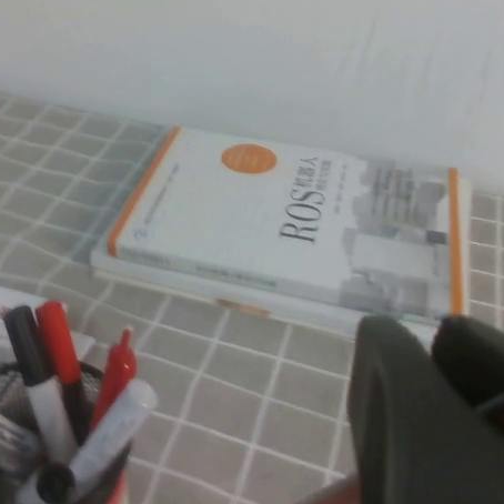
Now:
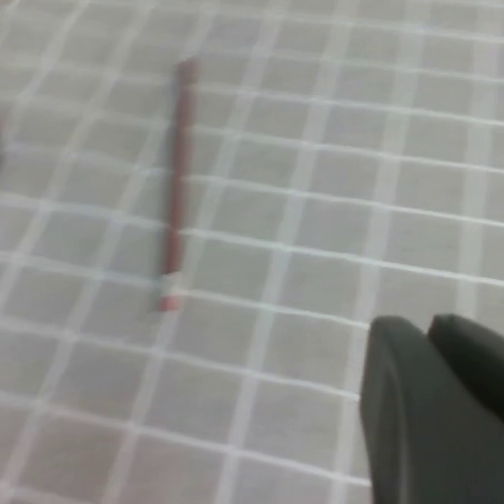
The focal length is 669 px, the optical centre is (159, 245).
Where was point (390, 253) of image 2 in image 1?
out of view
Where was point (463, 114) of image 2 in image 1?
out of view
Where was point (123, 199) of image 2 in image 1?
out of view
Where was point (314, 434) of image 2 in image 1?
out of view
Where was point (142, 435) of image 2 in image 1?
out of view
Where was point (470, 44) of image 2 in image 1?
out of view
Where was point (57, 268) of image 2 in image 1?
out of view
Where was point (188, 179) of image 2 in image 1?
out of view
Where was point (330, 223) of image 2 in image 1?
out of view
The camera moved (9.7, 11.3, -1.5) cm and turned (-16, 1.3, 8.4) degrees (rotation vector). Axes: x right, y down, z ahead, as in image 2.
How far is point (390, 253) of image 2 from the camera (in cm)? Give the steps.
In image 1: out of view, so can't triangulate
Depth by eye ≈ 36.1 cm
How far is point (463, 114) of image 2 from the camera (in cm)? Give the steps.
In image 1: out of view, so can't triangulate
Depth by eye ≈ 41.5 cm
